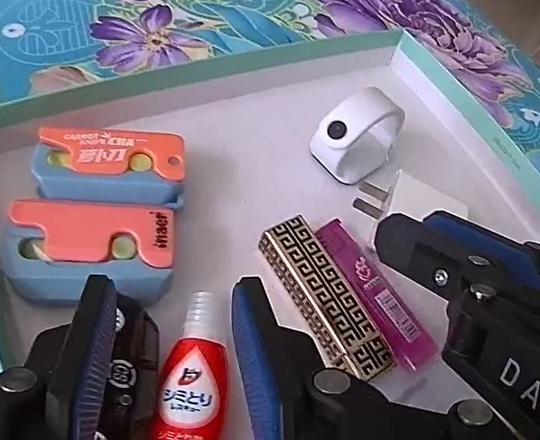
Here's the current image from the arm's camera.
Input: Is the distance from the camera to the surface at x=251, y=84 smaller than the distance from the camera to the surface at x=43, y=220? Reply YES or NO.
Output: NO
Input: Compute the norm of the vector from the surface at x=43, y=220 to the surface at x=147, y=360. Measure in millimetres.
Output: ~72 mm
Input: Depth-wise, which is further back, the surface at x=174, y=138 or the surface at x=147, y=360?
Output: the surface at x=174, y=138
